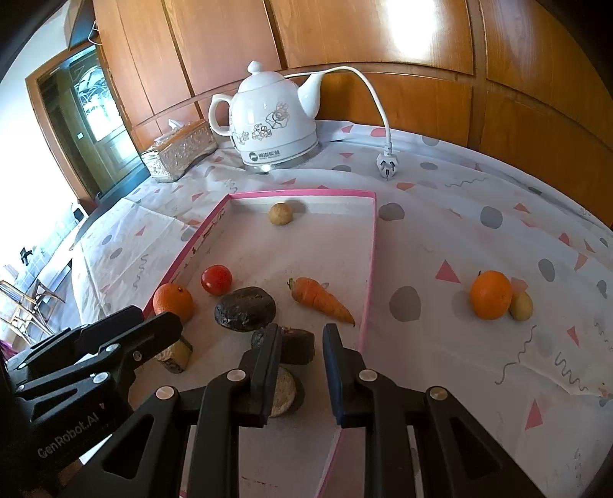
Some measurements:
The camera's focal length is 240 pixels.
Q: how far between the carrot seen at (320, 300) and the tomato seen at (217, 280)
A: about 3.7 in
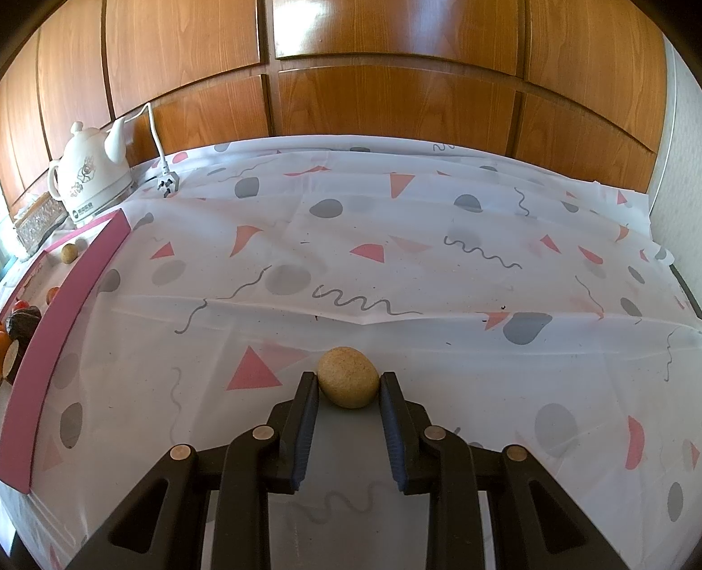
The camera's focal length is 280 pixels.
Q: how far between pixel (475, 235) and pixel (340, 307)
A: about 5.5 in
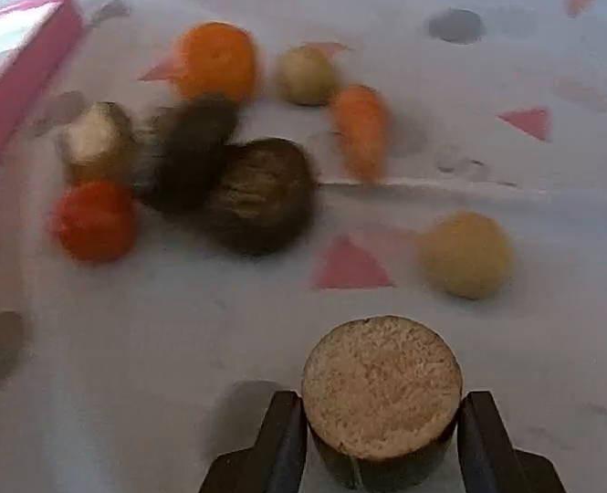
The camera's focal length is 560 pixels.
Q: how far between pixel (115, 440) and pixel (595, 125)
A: about 8.7 in
